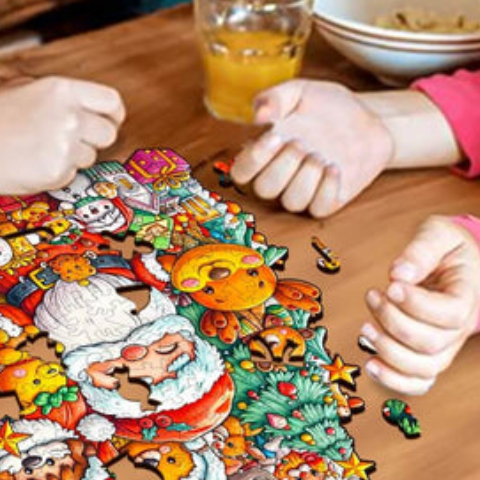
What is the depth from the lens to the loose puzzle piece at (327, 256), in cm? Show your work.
Edge pixels: (311, 238), (339, 272)
Physical span parallel to the image plane ≈ 3.1 cm
Span in the image = √((339 − 311)² + (272 − 238)²) = 44 px
Focal length ≈ 1920 px
Depth = focal length × physical span ÷ span in the image = 1920 × 3.1 ÷ 44 = 135.3 cm
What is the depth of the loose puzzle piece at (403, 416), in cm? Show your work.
Edge pixels: (384, 402), (421, 433)
Physical span parallel to the image plane ≈ 3.0 cm
Span in the image = √((421 − 384)² + (433 − 402)²) = 48 px
Depth = focal length × physical span ÷ span in the image = 1920 × 3.0 ÷ 48 = 120.0 cm
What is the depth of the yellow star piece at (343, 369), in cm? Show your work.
Edge pixels: (323, 365), (359, 376)
Physical span parallel to the image plane ≈ 2.4 cm
Span in the image = √((359 − 323)² + (376 − 365)²) = 38 px
Depth = focal length × physical span ÷ span in the image = 1920 × 2.4 ÷ 38 = 121.3 cm
